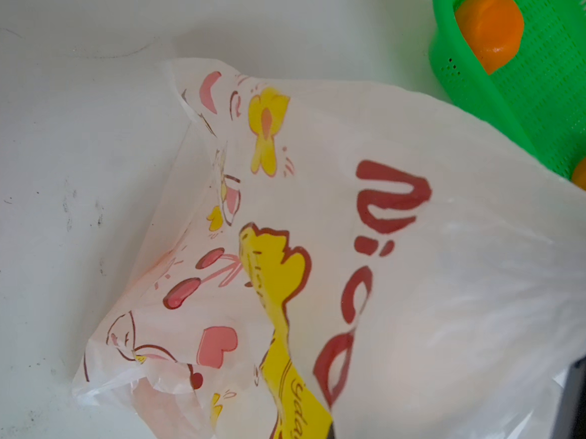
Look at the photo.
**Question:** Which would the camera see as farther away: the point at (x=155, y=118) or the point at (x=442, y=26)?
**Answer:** the point at (x=155, y=118)

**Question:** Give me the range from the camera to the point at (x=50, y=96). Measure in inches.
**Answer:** 13.8 inches

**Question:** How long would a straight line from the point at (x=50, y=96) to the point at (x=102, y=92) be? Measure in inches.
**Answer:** 1.6 inches

